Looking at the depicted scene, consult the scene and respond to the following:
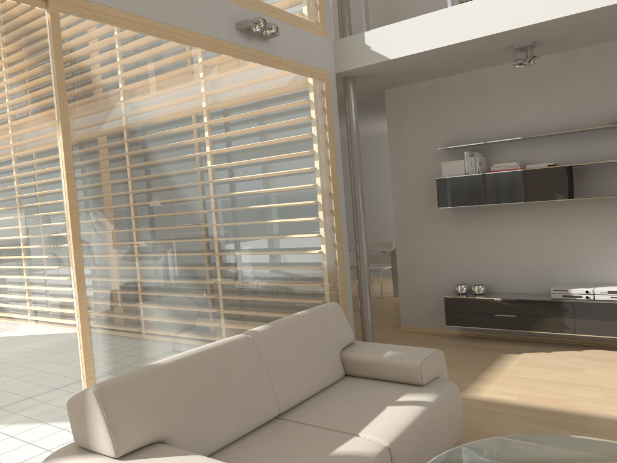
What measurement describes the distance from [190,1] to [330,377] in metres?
2.59

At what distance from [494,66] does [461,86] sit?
1.22 feet

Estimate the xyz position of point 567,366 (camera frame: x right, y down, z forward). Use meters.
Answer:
(2.13, 1.11, 4.39)

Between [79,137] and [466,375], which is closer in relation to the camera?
[79,137]

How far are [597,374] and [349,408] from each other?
2480 millimetres

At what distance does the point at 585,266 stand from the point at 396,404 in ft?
10.1

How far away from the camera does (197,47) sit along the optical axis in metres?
3.61

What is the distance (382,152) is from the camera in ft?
33.6

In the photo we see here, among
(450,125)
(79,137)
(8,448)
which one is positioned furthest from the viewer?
(450,125)

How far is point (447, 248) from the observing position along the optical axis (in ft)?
18.6

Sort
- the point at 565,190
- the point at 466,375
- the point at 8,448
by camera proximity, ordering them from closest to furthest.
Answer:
1. the point at 8,448
2. the point at 466,375
3. the point at 565,190

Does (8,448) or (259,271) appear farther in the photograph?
(259,271)

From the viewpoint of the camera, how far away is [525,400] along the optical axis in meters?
3.76

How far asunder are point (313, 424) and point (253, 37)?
9.43 feet

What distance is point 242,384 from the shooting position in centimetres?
256

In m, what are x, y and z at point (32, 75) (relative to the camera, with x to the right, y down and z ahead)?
(-1.40, -0.79, 2.72)

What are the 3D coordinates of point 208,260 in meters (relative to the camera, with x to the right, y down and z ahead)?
(-0.68, 0.20, 3.62)

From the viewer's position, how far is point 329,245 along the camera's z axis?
15.9 ft

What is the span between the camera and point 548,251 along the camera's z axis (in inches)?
201

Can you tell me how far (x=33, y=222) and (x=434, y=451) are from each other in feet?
7.59

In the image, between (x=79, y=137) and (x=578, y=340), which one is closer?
(x=79, y=137)

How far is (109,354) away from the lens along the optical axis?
9.79ft

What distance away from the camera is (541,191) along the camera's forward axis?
4807 millimetres
